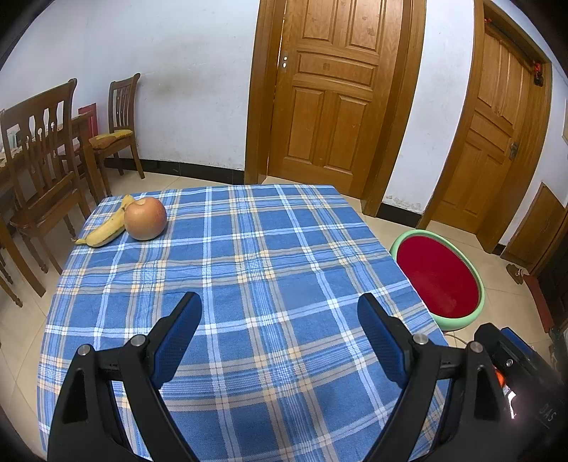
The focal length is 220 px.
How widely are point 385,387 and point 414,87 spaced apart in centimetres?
138.6

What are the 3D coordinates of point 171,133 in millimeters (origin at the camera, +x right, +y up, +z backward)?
(-845, 787, -1400)

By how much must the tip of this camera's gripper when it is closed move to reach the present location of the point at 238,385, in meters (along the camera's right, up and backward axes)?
(-0.042, -0.112, -0.044)

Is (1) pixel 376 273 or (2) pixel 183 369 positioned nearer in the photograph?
(2) pixel 183 369

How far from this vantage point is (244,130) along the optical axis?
51.89 inches

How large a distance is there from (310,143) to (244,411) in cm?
159.8

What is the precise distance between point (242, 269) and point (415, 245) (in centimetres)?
38.7

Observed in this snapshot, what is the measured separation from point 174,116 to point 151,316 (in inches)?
63.19

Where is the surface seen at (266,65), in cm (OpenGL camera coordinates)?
(-9.0, 102.4, -102.7)

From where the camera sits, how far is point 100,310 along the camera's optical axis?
199 millimetres

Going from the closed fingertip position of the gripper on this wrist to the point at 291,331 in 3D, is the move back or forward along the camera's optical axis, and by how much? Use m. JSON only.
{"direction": "forward", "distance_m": 0.099}

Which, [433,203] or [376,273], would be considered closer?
[376,273]

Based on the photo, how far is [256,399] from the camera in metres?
0.166

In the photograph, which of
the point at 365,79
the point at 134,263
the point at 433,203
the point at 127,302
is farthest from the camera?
the point at 433,203

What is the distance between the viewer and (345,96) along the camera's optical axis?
1.212m

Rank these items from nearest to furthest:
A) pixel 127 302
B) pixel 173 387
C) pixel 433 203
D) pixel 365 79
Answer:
pixel 173 387
pixel 127 302
pixel 365 79
pixel 433 203

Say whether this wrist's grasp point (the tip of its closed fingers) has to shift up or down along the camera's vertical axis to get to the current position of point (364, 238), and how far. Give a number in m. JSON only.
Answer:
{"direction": "up", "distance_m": 0.029}

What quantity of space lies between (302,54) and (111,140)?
146.7 centimetres

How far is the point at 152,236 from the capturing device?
11.68 inches

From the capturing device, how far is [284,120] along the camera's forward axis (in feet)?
4.695

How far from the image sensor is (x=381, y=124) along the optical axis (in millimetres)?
1255

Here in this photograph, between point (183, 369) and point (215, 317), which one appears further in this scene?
point (215, 317)

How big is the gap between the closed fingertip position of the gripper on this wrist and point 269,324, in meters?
0.123

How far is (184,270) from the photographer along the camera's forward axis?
275mm

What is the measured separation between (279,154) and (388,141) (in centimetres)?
81.4

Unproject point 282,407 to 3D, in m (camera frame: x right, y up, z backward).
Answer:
(0.001, -0.164, -0.161)

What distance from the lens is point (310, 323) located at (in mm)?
239
